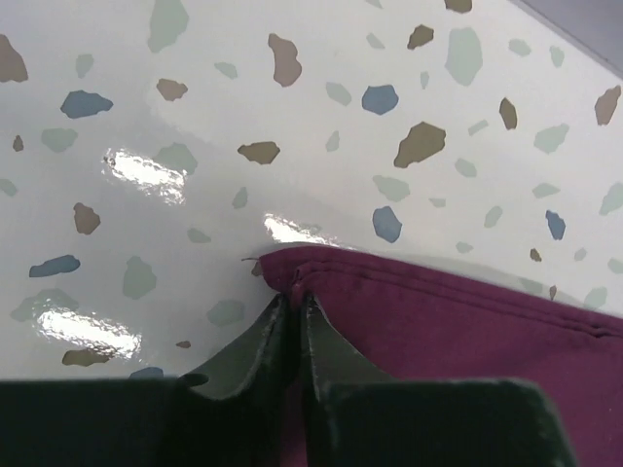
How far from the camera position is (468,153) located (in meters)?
0.164

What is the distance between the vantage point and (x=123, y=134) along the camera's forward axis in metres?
0.132

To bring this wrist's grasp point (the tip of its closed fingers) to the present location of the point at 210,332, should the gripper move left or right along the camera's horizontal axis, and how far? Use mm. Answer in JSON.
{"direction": "left", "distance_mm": 33}

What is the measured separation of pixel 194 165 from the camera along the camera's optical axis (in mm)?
139

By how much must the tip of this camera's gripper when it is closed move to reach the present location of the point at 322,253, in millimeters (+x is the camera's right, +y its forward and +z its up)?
(10, 3, 18)

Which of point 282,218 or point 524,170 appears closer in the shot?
point 282,218

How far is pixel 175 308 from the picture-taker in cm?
14.2

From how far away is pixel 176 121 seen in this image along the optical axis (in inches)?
5.37

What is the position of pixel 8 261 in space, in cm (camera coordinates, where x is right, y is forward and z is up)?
(-10.5, 12.7, -0.8)

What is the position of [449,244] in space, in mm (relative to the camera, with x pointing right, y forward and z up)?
(57, 165, -3)

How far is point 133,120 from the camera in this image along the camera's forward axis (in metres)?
0.133

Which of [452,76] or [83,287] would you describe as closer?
[83,287]

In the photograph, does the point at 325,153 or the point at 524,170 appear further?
the point at 524,170

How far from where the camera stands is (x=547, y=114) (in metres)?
0.171

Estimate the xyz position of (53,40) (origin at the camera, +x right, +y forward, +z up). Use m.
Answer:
(-0.088, 0.125, 0.065)

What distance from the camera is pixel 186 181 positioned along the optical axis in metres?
0.139

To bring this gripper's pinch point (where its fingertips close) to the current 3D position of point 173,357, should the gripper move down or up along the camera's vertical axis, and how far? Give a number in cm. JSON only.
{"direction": "down", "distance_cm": 2.1}

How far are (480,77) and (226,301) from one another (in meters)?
0.142

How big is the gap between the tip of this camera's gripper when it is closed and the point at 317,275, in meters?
0.012

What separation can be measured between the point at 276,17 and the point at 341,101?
0.128ft

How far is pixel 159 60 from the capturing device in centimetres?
13.3

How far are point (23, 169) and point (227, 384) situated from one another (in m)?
0.112

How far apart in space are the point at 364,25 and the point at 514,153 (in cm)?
8.6

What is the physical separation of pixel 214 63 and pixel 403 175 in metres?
0.085

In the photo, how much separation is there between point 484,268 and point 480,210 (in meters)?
0.026
